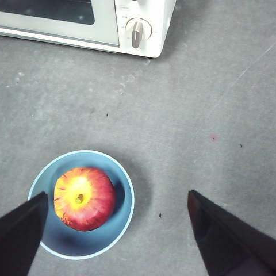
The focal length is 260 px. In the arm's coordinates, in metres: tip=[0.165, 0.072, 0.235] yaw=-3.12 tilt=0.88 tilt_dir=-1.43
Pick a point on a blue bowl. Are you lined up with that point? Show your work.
Blue bowl: pixel (122, 218)
Where the gripper would land if lowered straight down: (142, 248)
Gap right in the image ~ -0.020 m
Gap up in the image ~ 0.028 m
Image right, in the arm's axes = (cos(yaw), sin(yaw)) = (cos(-3.12), sin(-3.12)) = (-1.000, -0.022)
Image up, in the arm's axes = (-sin(yaw), cos(yaw)) = (0.022, -1.000)
Move = gap right * image right + gap up * image up = -0.020 * (-1.000, -0.022) + 0.028 * (0.022, -1.000) = (0.021, -0.028) m
New position = tip + move = (0.165, 0.072) + (0.021, -0.028) = (0.186, 0.044) m
Distance to move = sqrt(0.021**2 + (-0.028)**2) = 0.035 m
Lined up (within 0.02 m)? 0.035 >= 0.02, so no
